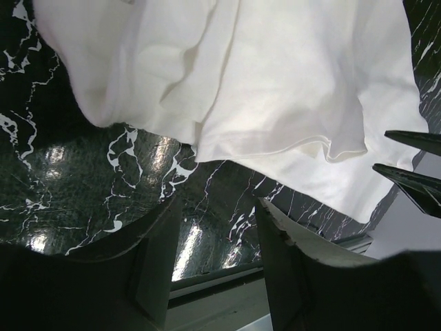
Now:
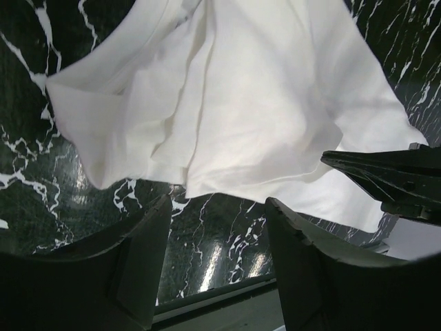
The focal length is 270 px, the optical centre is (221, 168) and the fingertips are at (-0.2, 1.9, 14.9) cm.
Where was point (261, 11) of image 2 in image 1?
out of view
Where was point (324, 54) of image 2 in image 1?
[364, 10]
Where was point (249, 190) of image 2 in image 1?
[264, 162]
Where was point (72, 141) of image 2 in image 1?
[61, 51]
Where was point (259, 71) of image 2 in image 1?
[298, 11]
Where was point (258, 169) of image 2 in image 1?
[277, 136]
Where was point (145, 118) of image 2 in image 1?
[163, 40]
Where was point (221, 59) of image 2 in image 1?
out of view
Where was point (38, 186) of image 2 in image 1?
[6, 121]
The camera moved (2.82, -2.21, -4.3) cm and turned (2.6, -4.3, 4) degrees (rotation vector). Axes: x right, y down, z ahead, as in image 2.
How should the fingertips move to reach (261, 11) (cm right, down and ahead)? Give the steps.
Match in image 1: out of view, so can't triangulate
Depth by eye ≈ 21.6 cm
Right of the camera = (x − centre x) × depth ÷ focal length = (261 − 221) × 21.6 ÷ 270 = 3.2 cm
Down from the camera = (y − centre y) × depth ÷ focal length = (11 − 168) × 21.6 ÷ 270 = -12.6 cm
Offset = (right, down, depth) − fingertips = (3.2, -12.6, 21.6) − (-0.2, 1.9, 14.9) = (3.4, -14.5, 6.7) cm
Between the fingers? no
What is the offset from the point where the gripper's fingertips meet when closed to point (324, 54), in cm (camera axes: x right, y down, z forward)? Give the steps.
Match in image 1: (364, 10)
Lens distortion: small
Corrected for the turn = (364, 10) rotated by (-2.6, 4.3, -4) degrees = (375, 10)
Parallax in x = 375 − 324 = 51 px
Pixels from centre = 375 − 221 = 154 px
Depth = (focal length × move right − pixels from centre × move ahead) ÷ parallax = (270 × 2.82 − 154 × (-4.3)) ÷ 51 = (761.4 − (-662.2)) ÷ 51 = 1423.6 ÷ 51 = 27.9 cm
Right of the camera ≈ 10.8 cm
Down from the camera ≈ -11.9 cm
Offset = (right, down, depth) − fingertips = (10.8, -11.9, 27.9) − (-0.2, 1.9, 14.9) = (11.0, -13.8, 13.0) cm
Between the fingers? no
